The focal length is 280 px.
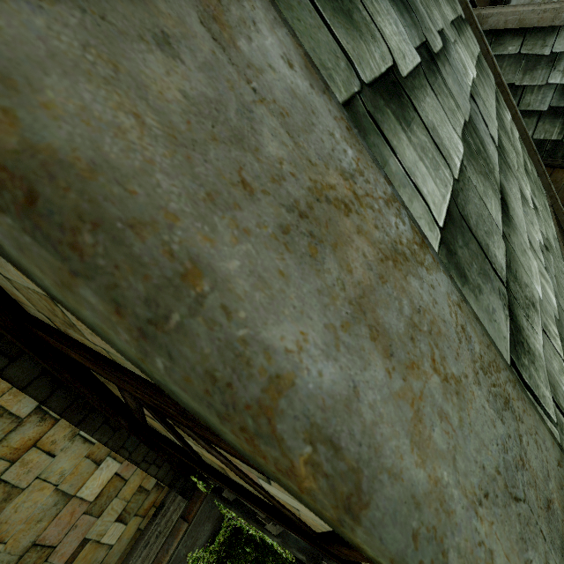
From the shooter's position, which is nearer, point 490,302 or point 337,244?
point 337,244

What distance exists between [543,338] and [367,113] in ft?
8.12

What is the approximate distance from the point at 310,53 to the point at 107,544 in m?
6.30

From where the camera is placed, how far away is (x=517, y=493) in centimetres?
83

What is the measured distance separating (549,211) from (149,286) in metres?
8.93

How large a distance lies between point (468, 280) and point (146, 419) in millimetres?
3751

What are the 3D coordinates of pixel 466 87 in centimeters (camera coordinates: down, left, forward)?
(-232, -220, 337)

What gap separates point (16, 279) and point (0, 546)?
131 inches

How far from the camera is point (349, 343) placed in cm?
53

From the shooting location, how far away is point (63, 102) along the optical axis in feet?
1.08

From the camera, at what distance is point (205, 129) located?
0.45 m

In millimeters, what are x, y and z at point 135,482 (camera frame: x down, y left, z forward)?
(3135, 2295, 4410)

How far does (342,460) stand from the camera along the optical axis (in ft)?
1.47

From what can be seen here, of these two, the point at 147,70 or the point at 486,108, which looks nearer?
the point at 147,70

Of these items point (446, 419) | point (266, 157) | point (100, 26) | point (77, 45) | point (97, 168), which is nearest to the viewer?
point (97, 168)

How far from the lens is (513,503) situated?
792mm

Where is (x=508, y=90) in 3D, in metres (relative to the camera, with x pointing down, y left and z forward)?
(-4.56, -5.38, 6.71)

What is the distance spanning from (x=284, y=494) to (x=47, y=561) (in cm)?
352

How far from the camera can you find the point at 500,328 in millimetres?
1629

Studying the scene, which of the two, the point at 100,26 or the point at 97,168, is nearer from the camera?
the point at 97,168

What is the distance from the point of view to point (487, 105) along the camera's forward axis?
14.4 feet

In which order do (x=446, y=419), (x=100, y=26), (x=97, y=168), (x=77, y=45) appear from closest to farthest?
1. (x=97, y=168)
2. (x=77, y=45)
3. (x=100, y=26)
4. (x=446, y=419)

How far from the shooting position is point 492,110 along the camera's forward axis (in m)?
4.54
